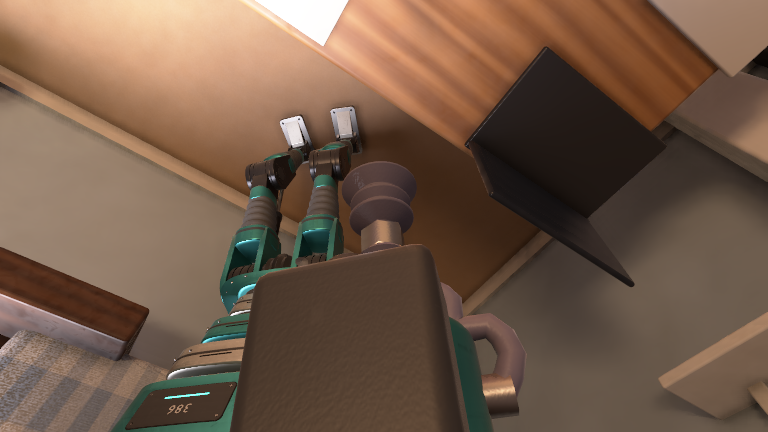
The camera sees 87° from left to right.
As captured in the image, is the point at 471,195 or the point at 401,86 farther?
the point at 471,195

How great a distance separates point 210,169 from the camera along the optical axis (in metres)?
1.71

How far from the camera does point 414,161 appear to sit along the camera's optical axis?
1.67 metres

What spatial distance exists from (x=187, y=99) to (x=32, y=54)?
0.55m

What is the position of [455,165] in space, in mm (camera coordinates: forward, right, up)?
(1671, 294, 207)

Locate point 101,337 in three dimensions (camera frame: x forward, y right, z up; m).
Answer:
(0.851, -0.590, -0.254)

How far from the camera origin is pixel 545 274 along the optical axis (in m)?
1.69

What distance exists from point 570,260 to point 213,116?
4.956 ft

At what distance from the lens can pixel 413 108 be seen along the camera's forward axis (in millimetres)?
800

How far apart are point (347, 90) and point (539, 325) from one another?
3.814ft

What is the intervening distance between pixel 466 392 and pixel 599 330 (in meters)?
1.49

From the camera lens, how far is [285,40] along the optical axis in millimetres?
1430

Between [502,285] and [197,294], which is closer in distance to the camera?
[197,294]

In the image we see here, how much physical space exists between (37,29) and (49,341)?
1205 mm

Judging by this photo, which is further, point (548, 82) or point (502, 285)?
point (502, 285)

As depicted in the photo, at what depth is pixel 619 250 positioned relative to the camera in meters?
1.43

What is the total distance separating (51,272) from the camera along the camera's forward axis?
87.0 centimetres

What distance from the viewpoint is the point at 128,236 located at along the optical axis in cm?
130.5

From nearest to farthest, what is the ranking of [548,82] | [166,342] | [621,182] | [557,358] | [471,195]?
[548,82], [621,182], [166,342], [557,358], [471,195]

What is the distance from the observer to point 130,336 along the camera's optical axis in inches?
34.27

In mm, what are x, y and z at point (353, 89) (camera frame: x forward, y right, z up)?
(1516, -114, 471)

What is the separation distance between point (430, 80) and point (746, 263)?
38.88 inches

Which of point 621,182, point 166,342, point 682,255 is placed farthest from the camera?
point 682,255
